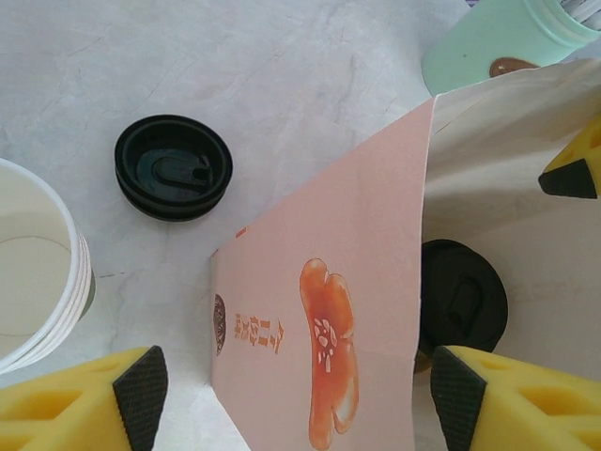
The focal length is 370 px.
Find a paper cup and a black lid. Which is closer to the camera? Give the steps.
Paper cup: at (47, 277), depth ~ 23.2 cm
Black lid: at (174, 166), depth ~ 30.7 cm
Comparison: 23.2 < 30.7
Closer to the camera: paper cup
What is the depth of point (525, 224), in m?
0.242
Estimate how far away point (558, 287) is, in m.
0.224
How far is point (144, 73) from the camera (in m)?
0.335
